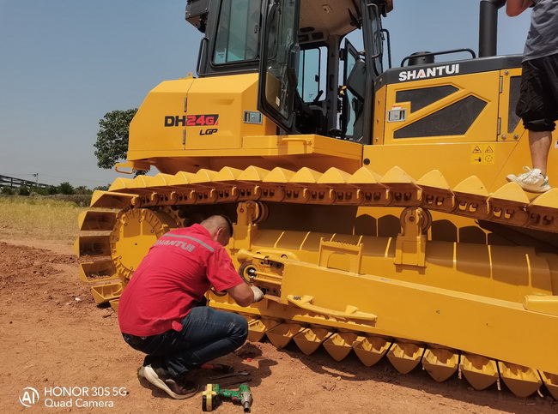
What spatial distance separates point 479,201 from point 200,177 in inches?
82.7

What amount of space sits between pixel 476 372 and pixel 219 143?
2.70m

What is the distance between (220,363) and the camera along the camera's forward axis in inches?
131

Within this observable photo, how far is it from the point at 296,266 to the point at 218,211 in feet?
4.56

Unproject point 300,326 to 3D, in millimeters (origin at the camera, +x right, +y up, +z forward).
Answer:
(175, -953, 3555)

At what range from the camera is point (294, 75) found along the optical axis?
156 inches

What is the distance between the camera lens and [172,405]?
8.95ft

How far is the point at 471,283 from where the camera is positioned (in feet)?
9.82

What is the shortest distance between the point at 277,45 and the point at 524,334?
9.40 ft

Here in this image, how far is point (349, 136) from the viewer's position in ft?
14.8

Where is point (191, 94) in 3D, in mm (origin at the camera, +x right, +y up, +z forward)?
(-822, 1050, 4156)

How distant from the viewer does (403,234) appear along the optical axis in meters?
3.18

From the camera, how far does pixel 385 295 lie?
9.71 feet

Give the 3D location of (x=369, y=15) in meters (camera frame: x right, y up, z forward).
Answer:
(0.89, 1.89, 4.38)

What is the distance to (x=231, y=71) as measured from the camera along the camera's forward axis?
14.1 feet

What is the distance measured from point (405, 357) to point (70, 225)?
1354cm

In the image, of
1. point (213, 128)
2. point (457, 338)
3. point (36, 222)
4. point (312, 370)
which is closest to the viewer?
point (457, 338)

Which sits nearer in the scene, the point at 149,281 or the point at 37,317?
the point at 149,281

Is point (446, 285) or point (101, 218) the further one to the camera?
point (101, 218)

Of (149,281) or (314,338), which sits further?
(314,338)

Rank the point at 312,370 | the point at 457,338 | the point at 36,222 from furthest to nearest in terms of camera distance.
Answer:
the point at 36,222, the point at 312,370, the point at 457,338

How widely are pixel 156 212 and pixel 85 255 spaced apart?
0.94 metres

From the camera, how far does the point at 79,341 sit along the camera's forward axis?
12.3 feet
